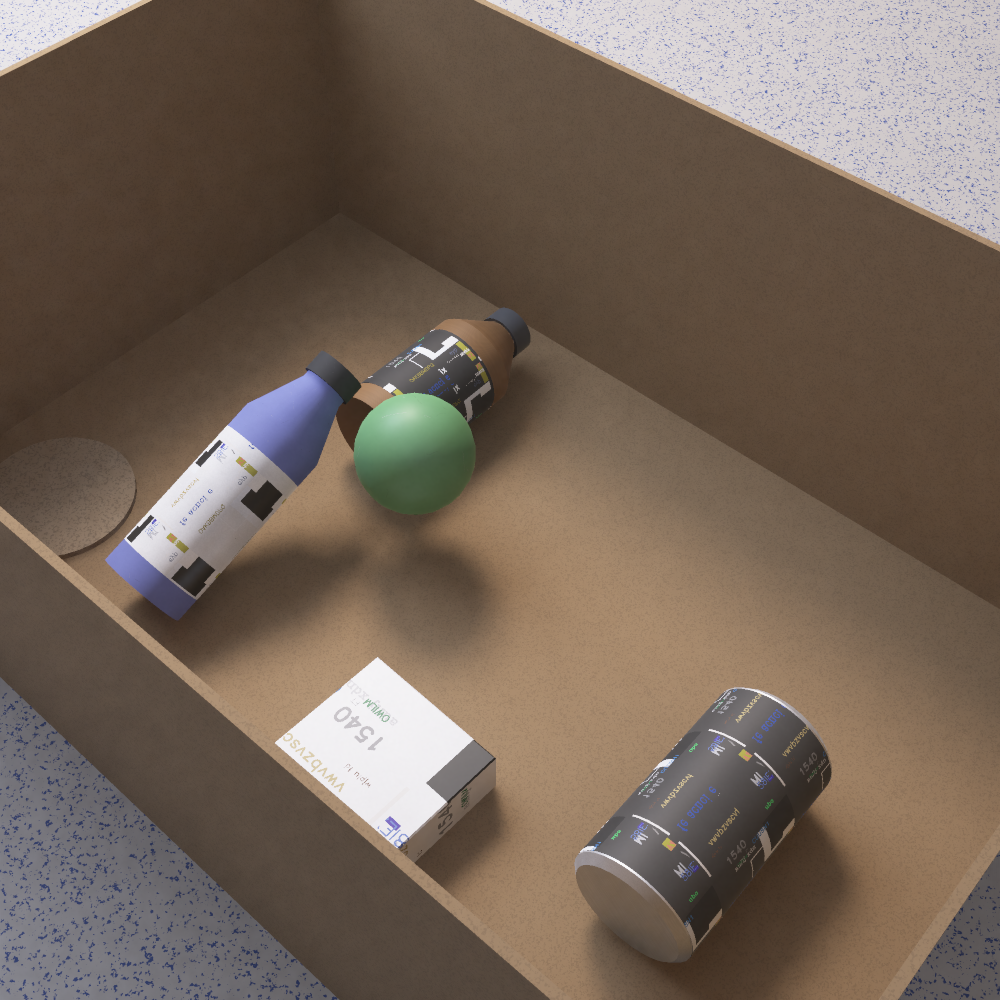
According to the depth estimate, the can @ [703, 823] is 59 centimeters from the camera.
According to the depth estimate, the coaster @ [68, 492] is 79 centimeters from the camera.
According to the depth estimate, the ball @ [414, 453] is 70 centimeters from the camera.
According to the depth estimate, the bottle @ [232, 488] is 71 centimeters from the camera.
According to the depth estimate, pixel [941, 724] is 70 centimeters from the camera.
